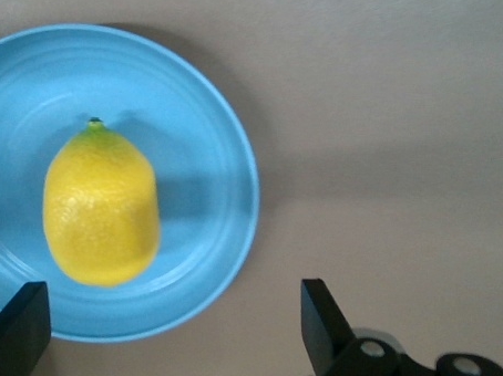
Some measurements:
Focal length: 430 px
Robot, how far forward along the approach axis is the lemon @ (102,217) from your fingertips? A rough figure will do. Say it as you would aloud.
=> four centimetres
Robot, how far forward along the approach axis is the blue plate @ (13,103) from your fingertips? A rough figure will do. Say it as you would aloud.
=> nine centimetres
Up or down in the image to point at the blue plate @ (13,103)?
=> up
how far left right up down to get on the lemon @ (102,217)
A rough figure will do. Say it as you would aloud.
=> four centimetres to the left and one centimetre up
